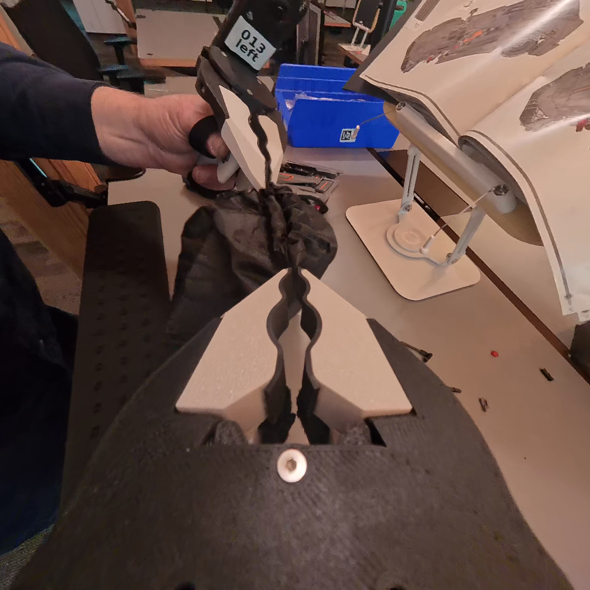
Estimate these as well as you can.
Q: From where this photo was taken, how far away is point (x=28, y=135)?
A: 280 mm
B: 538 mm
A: A
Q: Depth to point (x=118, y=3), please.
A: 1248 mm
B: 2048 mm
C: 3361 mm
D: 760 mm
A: C
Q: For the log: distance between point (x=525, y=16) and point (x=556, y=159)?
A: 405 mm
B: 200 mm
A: B
